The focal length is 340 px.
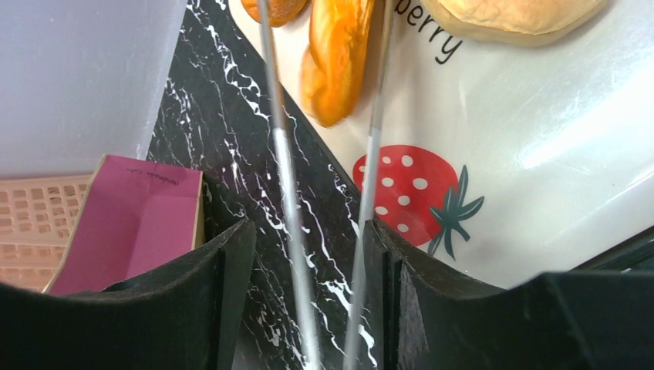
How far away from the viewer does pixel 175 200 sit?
379 millimetres

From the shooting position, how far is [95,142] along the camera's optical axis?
21.66 inches

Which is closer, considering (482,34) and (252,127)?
(482,34)

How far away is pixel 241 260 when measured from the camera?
0.12 metres

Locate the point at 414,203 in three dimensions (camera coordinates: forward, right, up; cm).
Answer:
(21.0, 5.5, -0.9)

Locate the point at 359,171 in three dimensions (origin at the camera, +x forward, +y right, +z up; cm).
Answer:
(22.9, 2.2, 1.2)

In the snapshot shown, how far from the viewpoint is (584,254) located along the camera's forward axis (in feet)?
0.47

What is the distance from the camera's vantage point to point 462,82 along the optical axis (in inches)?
7.06

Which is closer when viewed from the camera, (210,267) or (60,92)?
(210,267)

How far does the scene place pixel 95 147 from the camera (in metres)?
0.56

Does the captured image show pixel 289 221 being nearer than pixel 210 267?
No

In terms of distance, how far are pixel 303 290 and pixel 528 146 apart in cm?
22.2

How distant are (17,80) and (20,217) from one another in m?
0.21

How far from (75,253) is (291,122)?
0.22 meters

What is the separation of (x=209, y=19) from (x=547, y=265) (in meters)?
0.39

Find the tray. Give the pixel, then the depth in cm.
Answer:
[539,155], 15.7 cm

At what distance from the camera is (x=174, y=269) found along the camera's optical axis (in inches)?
3.60

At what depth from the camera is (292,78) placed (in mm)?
269
